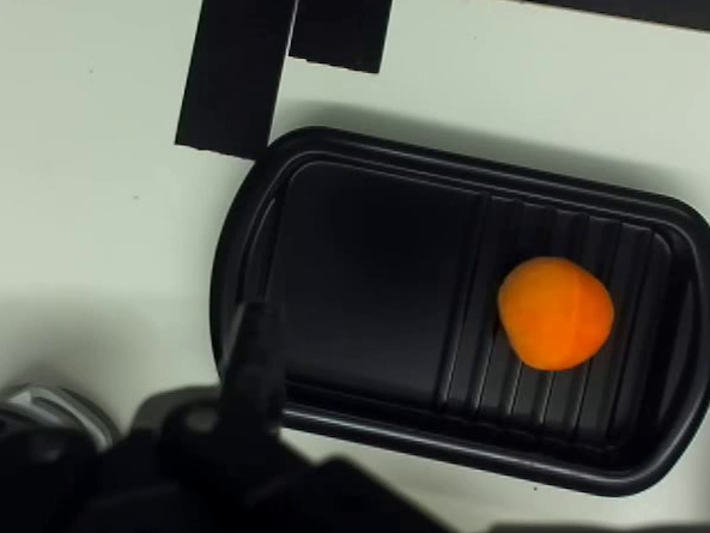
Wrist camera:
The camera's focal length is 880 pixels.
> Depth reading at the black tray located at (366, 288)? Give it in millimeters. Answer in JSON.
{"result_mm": 482}
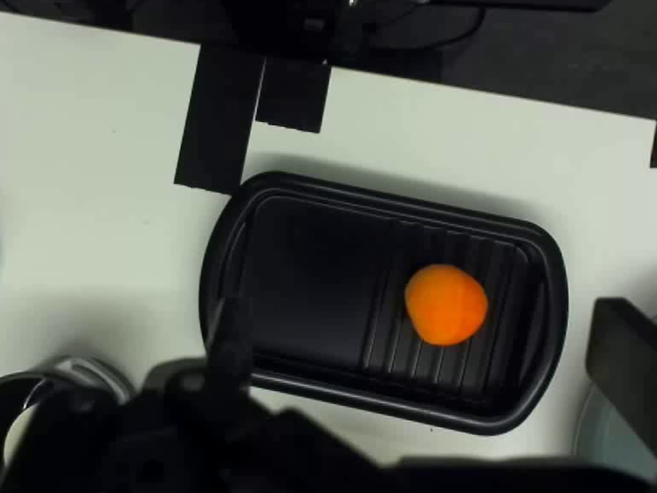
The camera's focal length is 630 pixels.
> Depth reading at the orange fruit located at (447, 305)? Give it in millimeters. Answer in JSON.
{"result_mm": 441}
